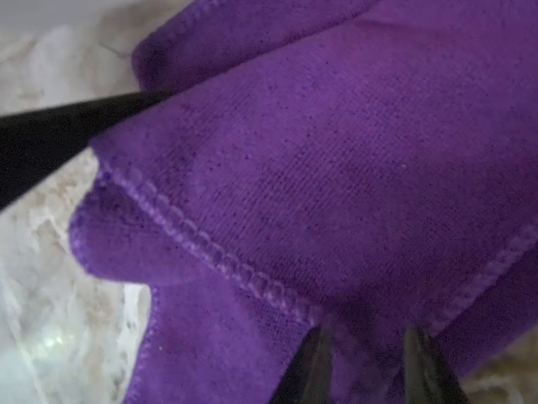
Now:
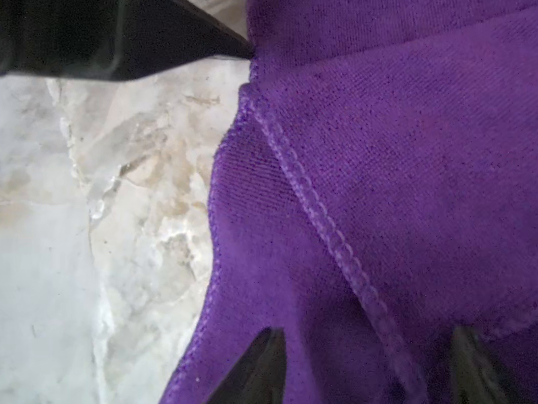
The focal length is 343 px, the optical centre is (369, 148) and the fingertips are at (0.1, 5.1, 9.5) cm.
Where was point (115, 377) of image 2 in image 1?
[32, 346]
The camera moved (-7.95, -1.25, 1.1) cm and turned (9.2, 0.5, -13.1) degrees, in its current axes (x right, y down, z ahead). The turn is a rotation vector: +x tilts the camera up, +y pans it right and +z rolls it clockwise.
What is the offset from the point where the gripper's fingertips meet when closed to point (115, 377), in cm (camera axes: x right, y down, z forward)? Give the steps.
In image 1: (32, 346)
Lens distortion: small
Corrected for the turn = (32, 346) rotated by (-9.2, -0.5, 13.1) degrees = (-53, 334)
Disparity in x = -53 − 115 = -168 px
Pixels from centre = -53 − 369 = -422 px
Depth = (focal length × move right − pixels from centre × move ahead) / disparity = (343 × (-7.95) − (-422) × 1.1) / (-168) = (-2726.85 − (-464.2)) / (-168) = -2262.65 / (-168) = 13.5 cm
Right of the camera ≈ -10.0 cm
Down from the camera ≈ 8.4 cm
Offset = (right, down, depth) − fingertips = (-10.0, 8.4, 13.5) − (0.1, 5.1, 9.5) = (-10.1, 3.3, 4.0) cm
Is that point where the fingertips would close? no
